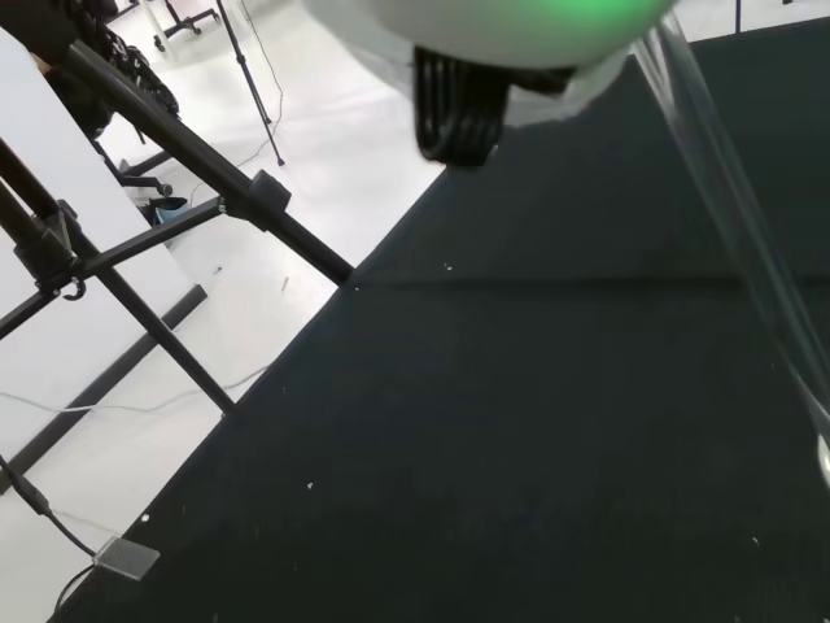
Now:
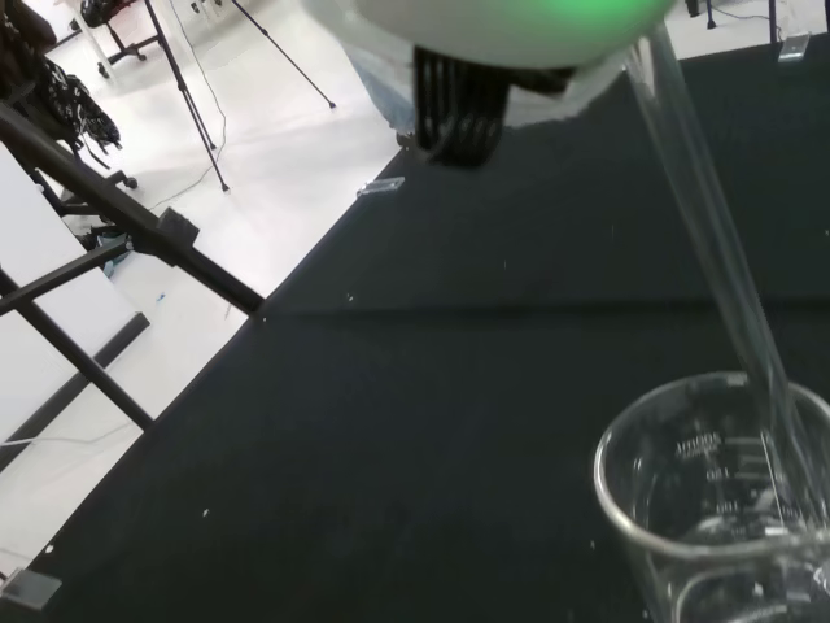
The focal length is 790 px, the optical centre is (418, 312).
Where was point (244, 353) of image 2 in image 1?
[338, 323]
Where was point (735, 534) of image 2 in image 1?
out of view
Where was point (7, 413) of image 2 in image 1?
[69, 379]
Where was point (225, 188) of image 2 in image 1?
[280, 163]
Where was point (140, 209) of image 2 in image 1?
[234, 171]
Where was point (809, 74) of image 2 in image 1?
out of view
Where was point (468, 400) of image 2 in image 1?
[593, 378]
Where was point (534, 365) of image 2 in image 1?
[667, 342]
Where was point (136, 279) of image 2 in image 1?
[194, 251]
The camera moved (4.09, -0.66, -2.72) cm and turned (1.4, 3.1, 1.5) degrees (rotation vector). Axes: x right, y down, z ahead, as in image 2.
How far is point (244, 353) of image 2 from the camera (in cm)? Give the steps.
In image 1: (338, 323)
Lens distortion: small
Corrected for the turn = (338, 323) rotated by (-1.4, -3.1, -1.5) degrees = (295, 345)
Disparity in x = 295 − 244 = 51 px
Pixels from centre = 295 − 418 = -123 px
Depth = (focal length × move right − pixels from centre × move ahead) ÷ disparity = (790 × 4.09 − (-123) × (-2.72)) ÷ 51 = (3231.1 − 334.56) ÷ 51 = 2896.54 ÷ 51 = 56.8 cm
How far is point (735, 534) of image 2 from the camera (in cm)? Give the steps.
In image 1: out of view, so can't triangulate
Depth ≈ 27.6 cm
